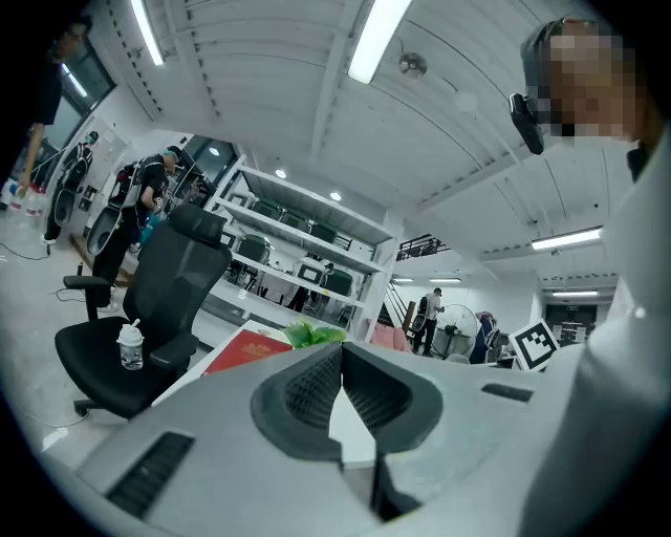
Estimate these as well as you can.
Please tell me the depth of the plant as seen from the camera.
0.40 meters.
